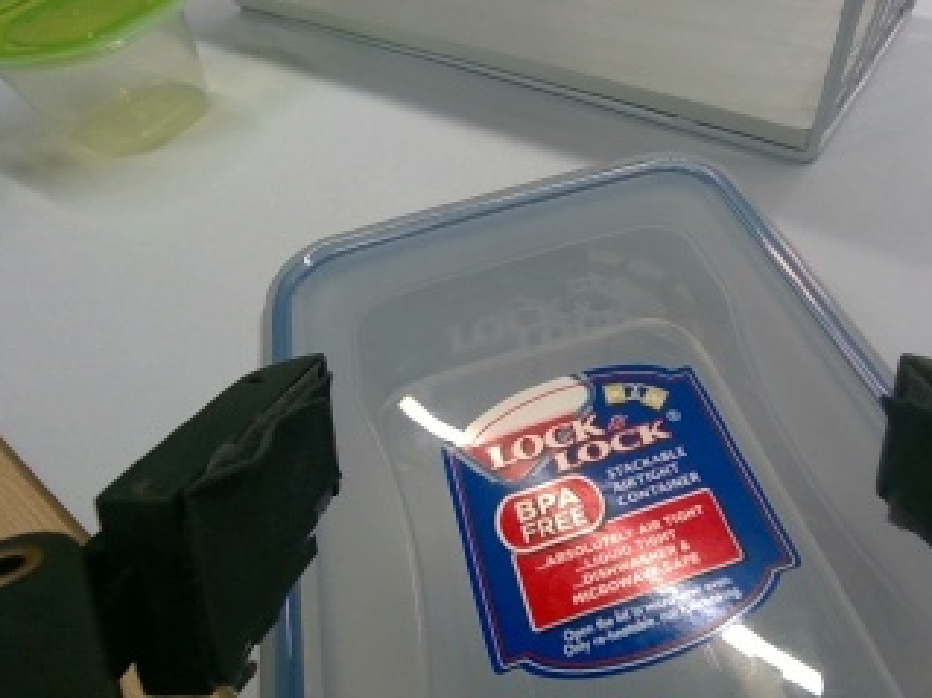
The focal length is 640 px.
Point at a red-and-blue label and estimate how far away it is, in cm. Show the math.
Pixel: (612, 509)
Opposite edges: (466, 556), (758, 483)
Size in the image = √((758 − 466)² + (556 − 483)²) = 301 px
Actual size ≈ 5.0 cm
Depth = focal length × actual size ÷ size in the image = 640 × 5.0 ÷ 301 = 10.6 cm
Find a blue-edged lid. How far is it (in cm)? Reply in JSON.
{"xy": [577, 392], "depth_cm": 12.1}
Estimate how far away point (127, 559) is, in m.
0.062
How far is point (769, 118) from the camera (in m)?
0.270
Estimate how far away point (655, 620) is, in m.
0.095
